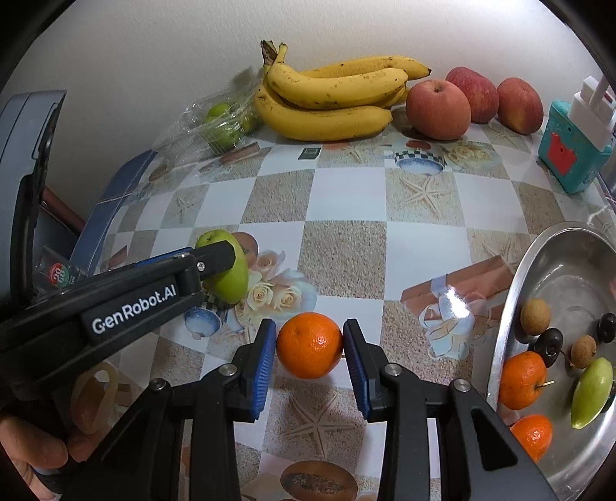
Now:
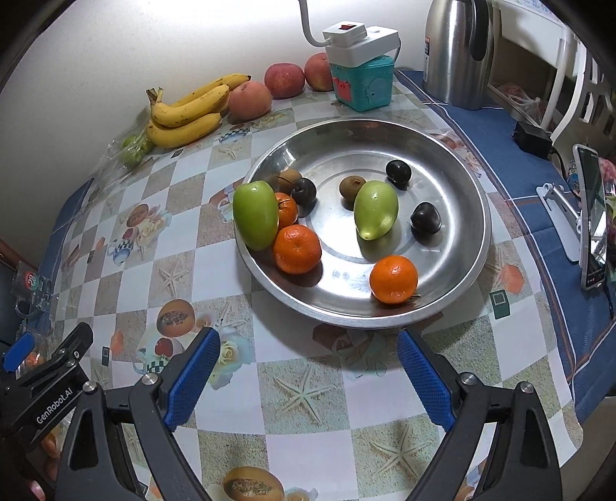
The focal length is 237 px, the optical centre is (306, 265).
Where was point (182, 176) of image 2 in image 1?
[333, 210]
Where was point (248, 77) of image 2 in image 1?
[428, 71]
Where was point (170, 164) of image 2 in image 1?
[300, 171]
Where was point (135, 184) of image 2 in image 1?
[228, 183]
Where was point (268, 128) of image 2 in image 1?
[475, 174]
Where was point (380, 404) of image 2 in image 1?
out of view
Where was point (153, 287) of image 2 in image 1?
[276, 425]
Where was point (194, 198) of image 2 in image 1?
[367, 276]
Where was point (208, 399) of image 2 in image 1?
out of view
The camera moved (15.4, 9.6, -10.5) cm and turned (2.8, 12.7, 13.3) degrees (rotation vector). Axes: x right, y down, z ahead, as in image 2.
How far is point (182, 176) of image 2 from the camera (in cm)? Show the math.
In image 1: (333, 210)
Lens distortion: too large to triangulate
Estimated depth: about 29.9 cm
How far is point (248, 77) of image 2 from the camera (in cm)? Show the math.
In image 1: (428, 71)
Lens distortion: too large to triangulate
Estimated depth: about 32.3 cm
